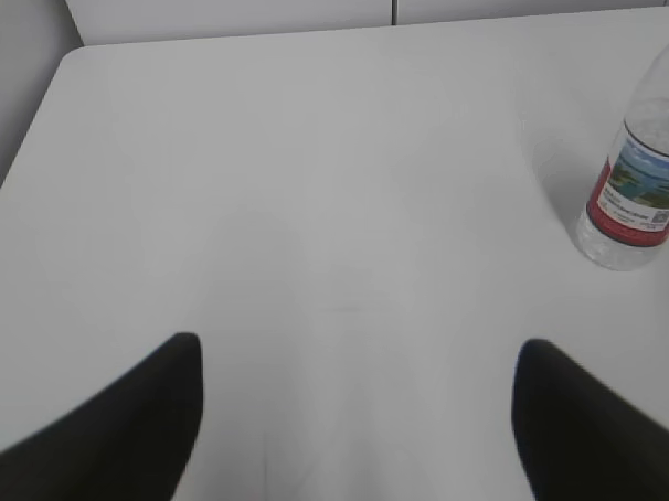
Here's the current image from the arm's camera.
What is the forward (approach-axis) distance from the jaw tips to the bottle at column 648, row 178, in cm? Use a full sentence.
Projected onto the approach axis, the distance from the fingertips to the bottle at column 648, row 178 comes to 24.9cm.

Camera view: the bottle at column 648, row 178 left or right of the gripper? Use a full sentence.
To bring the tool in line with the bottle at column 648, row 178, nudge it right.

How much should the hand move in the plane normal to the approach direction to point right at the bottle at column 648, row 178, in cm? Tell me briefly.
Shift 19.1cm to the right and 2.9cm down.

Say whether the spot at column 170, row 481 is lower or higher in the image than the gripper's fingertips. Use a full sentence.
The spot at column 170, row 481 is lower in the image.

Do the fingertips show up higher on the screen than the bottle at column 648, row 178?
No.

